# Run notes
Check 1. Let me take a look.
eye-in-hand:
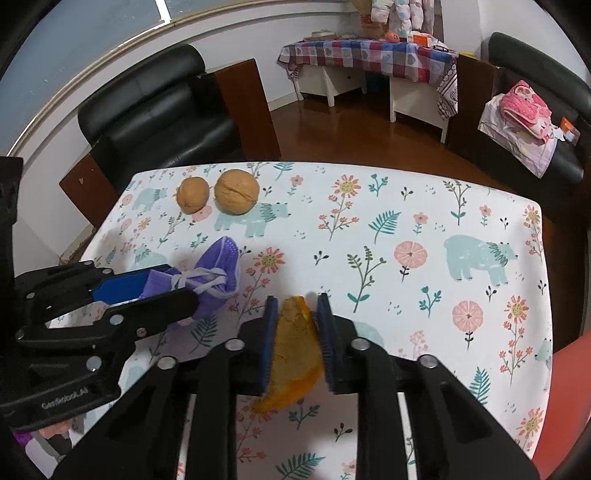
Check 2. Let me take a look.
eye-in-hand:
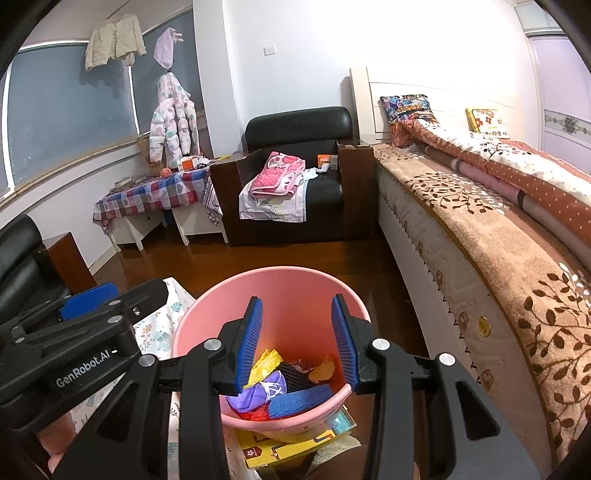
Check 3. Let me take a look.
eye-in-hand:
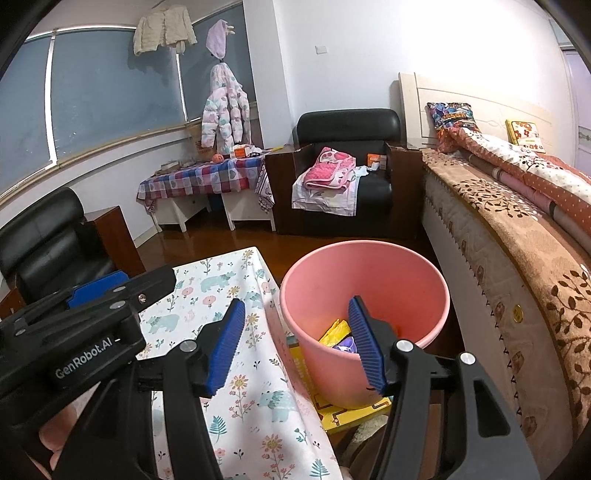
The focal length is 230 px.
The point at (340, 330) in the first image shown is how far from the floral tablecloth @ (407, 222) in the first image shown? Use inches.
Close to 4.2 inches.
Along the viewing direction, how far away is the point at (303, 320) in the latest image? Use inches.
Maybe 14.4 inches.
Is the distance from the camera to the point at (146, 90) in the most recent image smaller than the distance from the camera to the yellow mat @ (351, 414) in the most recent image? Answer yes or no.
No.
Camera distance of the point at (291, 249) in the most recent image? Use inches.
It's about 55.0 inches away.
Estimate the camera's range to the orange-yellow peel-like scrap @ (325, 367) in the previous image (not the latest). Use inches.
Maybe 14.2 inches.
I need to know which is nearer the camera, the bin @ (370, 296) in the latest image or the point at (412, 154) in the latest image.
The bin @ (370, 296) in the latest image is the nearer one.
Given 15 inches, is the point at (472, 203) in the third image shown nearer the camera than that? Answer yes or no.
No.
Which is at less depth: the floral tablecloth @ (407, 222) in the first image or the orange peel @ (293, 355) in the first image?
The orange peel, by the look of it.
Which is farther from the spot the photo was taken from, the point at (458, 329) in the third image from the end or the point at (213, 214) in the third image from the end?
That would be the point at (213, 214) in the third image from the end.
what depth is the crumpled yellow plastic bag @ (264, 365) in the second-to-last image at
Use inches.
The camera is 14.3 inches from the crumpled yellow plastic bag @ (264, 365) in the second-to-last image.
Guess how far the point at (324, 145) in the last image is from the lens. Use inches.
Maybe 63.1 inches.
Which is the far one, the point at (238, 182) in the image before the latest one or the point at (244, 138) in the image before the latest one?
The point at (244, 138) in the image before the latest one is further.
